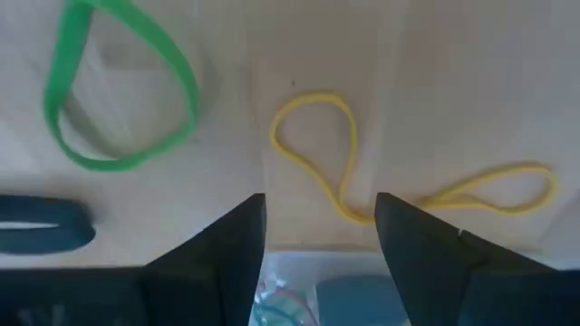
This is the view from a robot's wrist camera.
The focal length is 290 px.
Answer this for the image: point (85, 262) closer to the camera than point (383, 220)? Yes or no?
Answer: no
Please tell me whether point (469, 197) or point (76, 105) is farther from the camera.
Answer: point (469, 197)
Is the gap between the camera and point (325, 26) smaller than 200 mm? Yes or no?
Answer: yes
